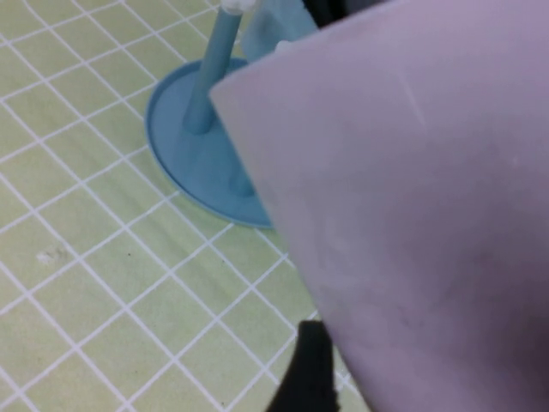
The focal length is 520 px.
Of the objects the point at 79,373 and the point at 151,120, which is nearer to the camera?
the point at 79,373

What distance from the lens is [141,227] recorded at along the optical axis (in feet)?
1.376

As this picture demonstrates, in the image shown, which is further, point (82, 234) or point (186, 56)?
point (186, 56)

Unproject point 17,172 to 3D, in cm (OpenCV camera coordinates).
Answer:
(-19.6, -3.2, 41.0)

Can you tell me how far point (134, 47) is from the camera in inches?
20.53

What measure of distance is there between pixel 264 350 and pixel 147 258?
11.6 centimetres

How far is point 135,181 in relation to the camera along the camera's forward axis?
1.445ft

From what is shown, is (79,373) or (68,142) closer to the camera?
(79,373)

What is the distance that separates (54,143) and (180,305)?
17.4 centimetres

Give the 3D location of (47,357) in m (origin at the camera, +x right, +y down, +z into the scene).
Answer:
(-0.147, 0.096, 0.348)

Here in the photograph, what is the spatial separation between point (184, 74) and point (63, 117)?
0.121 metres

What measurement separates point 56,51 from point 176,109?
12.3 centimetres

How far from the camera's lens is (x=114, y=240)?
15.97 inches

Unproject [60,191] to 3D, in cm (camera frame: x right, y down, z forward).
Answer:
(-16.4, -1.7, 41.3)

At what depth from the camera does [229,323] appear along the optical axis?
15.81 inches

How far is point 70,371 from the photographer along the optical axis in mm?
348

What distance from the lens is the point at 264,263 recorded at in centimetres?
44.0

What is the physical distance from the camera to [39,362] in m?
0.345

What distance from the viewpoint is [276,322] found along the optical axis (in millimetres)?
416

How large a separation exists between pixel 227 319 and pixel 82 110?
226 mm

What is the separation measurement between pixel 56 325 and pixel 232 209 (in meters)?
0.168
